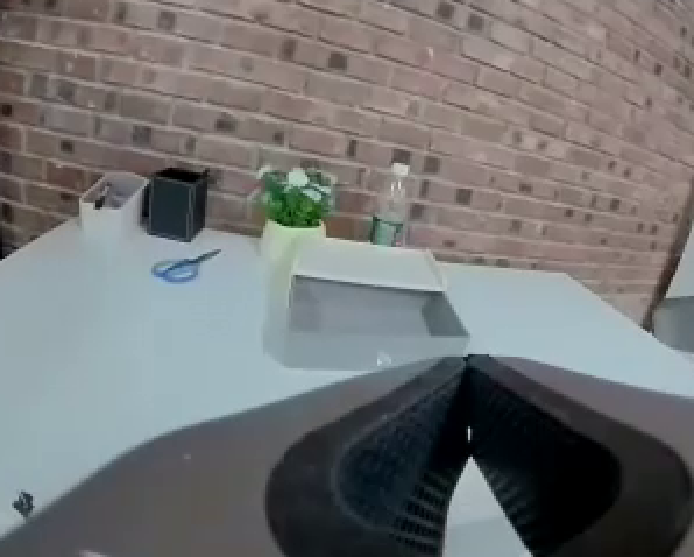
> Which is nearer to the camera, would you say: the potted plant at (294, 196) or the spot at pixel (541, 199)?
the potted plant at (294, 196)
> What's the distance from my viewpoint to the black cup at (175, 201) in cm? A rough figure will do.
67 cm
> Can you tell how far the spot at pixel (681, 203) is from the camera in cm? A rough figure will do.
90 cm
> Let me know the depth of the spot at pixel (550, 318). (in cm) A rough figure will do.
67 cm
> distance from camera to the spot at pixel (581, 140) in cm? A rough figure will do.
76 cm
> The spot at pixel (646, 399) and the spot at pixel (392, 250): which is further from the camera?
the spot at pixel (392, 250)
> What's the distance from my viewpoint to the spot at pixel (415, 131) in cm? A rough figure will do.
73 cm
